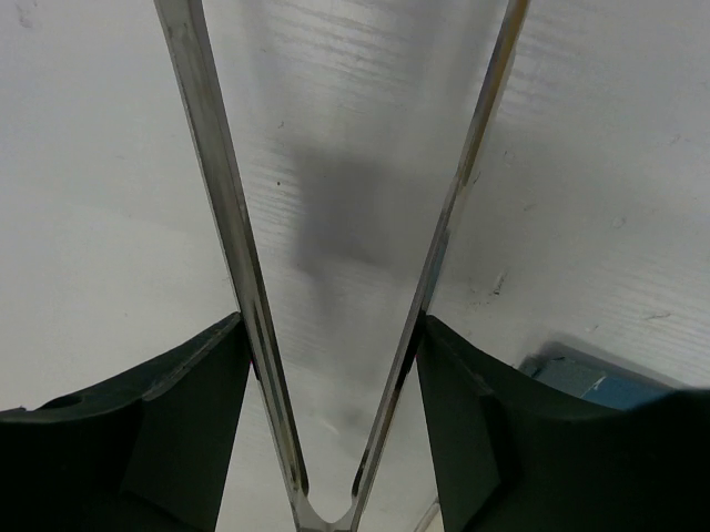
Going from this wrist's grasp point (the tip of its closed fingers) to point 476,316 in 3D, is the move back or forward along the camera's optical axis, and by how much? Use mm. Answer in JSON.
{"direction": "forward", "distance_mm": 20}

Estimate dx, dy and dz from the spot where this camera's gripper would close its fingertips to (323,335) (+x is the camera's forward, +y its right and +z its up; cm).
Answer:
(3.6, -0.6, -1.0)

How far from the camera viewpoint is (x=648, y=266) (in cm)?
15.0

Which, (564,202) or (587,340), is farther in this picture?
(587,340)

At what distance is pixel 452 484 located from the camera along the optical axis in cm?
10.2

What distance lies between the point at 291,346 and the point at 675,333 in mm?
151

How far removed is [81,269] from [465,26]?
7.13 inches

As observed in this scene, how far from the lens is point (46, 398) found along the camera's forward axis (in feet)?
0.780

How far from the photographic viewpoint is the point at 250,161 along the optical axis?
0.156 metres

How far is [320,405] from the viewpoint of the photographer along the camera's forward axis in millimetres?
205

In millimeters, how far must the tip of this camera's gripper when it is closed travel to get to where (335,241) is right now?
33

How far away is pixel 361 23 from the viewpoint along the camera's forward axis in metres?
0.130

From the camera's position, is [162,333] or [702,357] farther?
[162,333]

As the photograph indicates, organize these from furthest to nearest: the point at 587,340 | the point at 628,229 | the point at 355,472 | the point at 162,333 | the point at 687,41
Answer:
the point at 355,472 > the point at 162,333 > the point at 587,340 > the point at 628,229 > the point at 687,41

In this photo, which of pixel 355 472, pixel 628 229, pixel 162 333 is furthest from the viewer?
pixel 355 472

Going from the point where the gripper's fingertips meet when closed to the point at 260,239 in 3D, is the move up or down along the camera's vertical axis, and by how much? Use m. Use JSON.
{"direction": "up", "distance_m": 0.030}

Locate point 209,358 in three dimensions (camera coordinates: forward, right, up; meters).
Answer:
(0.108, -0.035, -0.021)

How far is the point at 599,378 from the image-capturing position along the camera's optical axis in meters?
0.166

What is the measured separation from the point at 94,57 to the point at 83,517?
0.482 feet

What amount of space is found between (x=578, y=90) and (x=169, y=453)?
14.5cm

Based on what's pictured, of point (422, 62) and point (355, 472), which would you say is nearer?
point (422, 62)

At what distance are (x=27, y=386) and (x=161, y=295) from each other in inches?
4.62

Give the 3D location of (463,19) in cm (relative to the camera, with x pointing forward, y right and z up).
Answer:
(12.5, 3.3, 7.4)

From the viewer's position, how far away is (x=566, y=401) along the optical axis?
7.4cm

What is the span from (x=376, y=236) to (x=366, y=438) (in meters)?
0.106

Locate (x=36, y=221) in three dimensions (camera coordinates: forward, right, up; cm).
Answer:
(18.3, -13.4, 2.2)

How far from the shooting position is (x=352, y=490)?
23.0 cm
